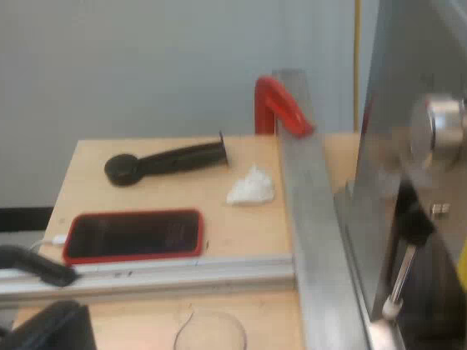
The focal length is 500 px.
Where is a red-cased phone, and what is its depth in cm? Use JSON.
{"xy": [133, 235], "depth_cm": 55.4}
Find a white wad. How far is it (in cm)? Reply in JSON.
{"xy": [252, 187], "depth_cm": 59.4}
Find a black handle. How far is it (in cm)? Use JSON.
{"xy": [166, 160], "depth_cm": 63.3}
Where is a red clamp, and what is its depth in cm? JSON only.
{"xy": [279, 103], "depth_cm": 64.2}
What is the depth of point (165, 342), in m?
0.479
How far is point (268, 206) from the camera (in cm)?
60.2
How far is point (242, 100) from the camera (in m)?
1.145
